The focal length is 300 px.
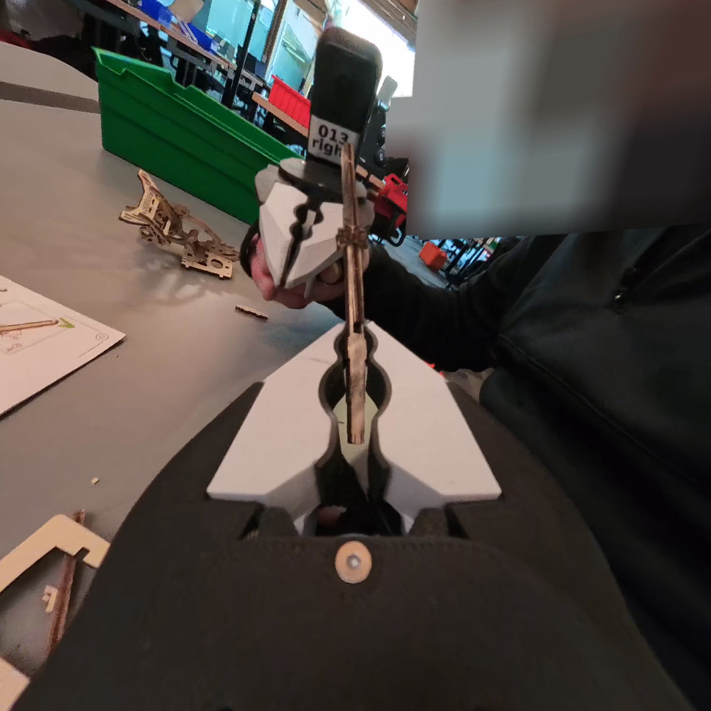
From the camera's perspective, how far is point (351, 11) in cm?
488.4

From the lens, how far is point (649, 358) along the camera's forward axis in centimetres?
17.3

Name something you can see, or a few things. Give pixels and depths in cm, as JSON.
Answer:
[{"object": "grey table", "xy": [153, 384], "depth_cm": 19.7}, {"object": "green bin", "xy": [173, 127], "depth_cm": 38.3}, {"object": "partly built wooden model", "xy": [173, 227], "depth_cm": 28.9}]

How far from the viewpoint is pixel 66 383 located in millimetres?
170

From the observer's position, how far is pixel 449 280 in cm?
480.8

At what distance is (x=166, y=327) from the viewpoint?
0.24 meters

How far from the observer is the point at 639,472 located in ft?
0.51

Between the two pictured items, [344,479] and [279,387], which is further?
[344,479]

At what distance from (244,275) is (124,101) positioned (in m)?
0.26

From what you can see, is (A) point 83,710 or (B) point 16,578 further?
(B) point 16,578

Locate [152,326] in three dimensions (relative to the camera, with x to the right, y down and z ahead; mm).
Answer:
(-157, -22, 231)

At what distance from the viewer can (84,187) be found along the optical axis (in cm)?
31.5

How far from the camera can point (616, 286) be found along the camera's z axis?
213 millimetres

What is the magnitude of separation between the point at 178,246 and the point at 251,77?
16.525 ft

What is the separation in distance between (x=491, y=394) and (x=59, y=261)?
36.6cm

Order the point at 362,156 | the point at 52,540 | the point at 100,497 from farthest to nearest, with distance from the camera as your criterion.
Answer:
the point at 362,156, the point at 100,497, the point at 52,540

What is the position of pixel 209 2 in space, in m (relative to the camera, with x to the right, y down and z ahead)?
(-2.272, -5.504, 4.650)

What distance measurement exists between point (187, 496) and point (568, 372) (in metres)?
0.23
